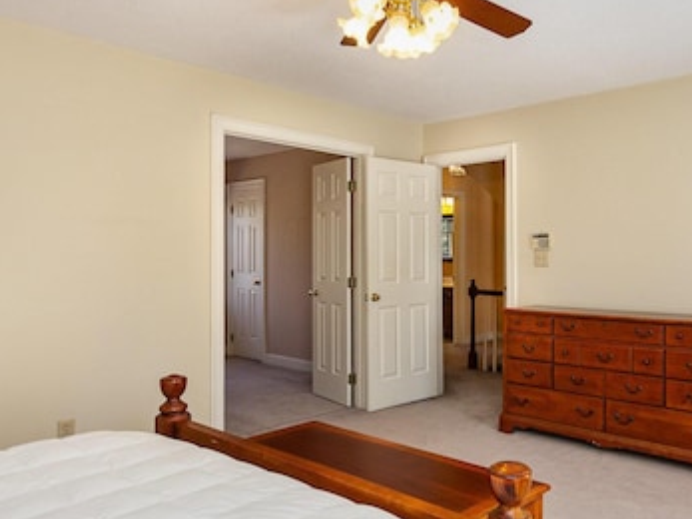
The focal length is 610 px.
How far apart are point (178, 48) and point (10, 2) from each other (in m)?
0.81

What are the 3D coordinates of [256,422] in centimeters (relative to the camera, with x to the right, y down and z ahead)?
(-63, 120, 465)

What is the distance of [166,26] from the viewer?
10.9 ft

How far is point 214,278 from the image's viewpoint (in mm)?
4073

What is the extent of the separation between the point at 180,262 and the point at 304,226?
297 centimetres

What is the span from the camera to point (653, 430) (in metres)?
3.33

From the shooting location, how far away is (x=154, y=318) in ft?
12.6

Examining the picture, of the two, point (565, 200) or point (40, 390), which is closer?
point (40, 390)

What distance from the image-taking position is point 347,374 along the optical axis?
5.04 metres

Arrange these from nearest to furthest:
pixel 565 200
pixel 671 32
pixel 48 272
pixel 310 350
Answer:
1. pixel 671 32
2. pixel 48 272
3. pixel 565 200
4. pixel 310 350

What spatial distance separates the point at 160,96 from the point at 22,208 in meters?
1.00

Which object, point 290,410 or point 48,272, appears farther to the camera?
point 290,410

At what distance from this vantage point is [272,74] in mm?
4092

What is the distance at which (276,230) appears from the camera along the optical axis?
7.26 m

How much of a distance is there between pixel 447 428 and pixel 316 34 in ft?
8.98

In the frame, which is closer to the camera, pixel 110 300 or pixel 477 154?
pixel 110 300

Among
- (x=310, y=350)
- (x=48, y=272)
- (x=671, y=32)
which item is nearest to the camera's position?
(x=671, y=32)

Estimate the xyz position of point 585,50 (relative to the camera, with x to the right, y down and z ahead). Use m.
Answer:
(1.37, -1.19, 3.29)

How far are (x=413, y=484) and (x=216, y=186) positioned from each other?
2688 millimetres

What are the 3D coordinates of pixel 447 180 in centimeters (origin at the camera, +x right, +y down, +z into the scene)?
(131, -100, 758)

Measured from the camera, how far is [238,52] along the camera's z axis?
3.69m

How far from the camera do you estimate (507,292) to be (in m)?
4.71

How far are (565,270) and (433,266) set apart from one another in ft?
4.24
